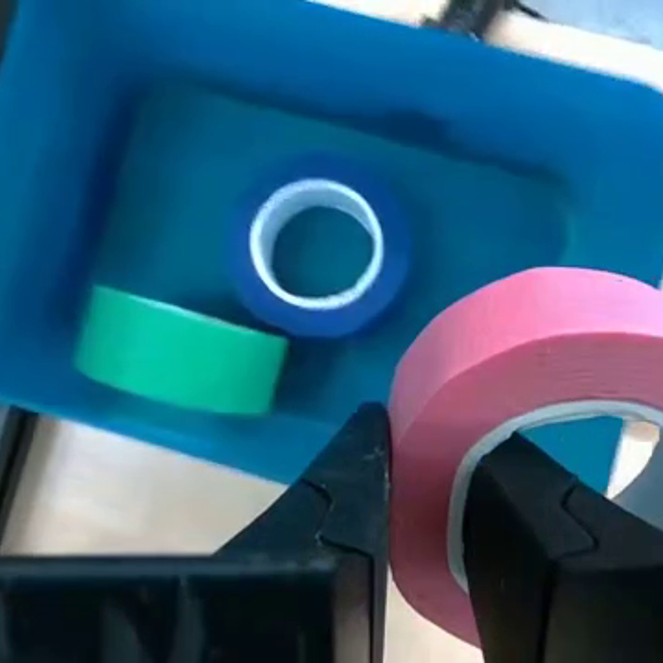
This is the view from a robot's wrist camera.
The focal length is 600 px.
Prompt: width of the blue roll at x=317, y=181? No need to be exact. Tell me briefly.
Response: About 6 centimeters, judging by the image.

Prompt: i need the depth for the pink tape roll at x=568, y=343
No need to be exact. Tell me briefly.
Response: The pink tape roll at x=568, y=343 sits about 8 centimeters away.

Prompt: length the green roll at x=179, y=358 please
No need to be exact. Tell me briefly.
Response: Probably 6 centimeters.

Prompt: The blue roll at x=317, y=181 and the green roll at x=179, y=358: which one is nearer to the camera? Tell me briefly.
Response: The green roll, by the look of it.

